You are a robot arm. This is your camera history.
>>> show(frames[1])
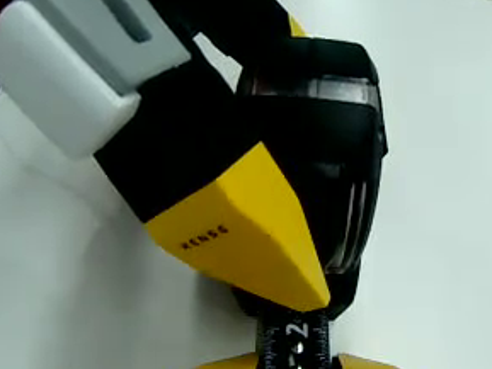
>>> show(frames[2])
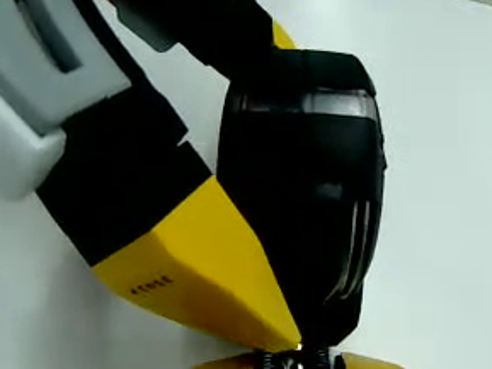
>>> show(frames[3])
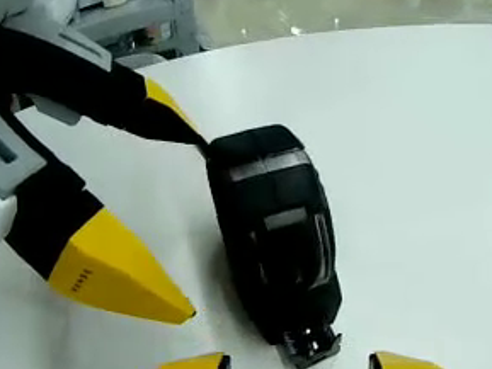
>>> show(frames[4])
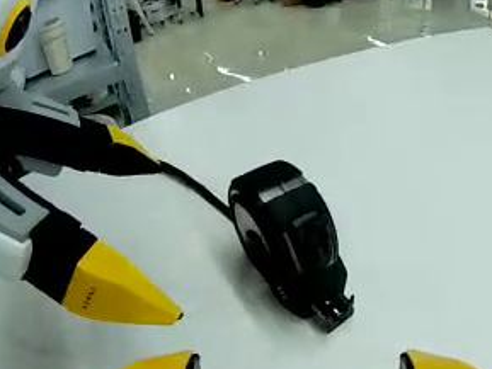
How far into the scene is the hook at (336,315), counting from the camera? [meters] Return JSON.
{"value_m": 0.217}
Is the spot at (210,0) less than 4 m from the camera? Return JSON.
{"value": false}
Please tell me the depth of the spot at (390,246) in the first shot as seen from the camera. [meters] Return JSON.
{"value_m": 0.152}
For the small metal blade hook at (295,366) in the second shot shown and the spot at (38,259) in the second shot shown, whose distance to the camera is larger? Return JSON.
{"value": "spot at (38,259) in the second shot shown"}
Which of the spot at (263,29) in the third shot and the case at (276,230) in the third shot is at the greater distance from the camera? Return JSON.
{"value": "spot at (263,29) in the third shot"}
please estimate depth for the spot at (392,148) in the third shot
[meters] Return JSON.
{"value_m": 0.273}
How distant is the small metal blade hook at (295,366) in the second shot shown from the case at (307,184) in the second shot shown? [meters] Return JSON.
{"value_m": 0.065}
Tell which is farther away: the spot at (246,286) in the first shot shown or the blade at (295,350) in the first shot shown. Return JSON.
{"value": "blade at (295,350) in the first shot shown"}
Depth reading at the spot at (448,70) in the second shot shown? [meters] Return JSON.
{"value_m": 0.240}
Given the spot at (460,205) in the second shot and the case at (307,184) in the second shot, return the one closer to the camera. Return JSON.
{"value": "case at (307,184) in the second shot"}
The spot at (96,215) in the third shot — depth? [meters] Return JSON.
{"value_m": 0.104}
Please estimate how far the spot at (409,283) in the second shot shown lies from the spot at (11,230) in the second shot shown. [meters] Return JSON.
{"value_m": 0.206}
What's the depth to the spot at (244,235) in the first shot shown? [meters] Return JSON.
{"value_m": 0.075}
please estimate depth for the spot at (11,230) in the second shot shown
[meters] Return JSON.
{"value_m": 0.170}
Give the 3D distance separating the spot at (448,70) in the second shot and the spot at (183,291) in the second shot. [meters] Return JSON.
{"value_m": 0.266}
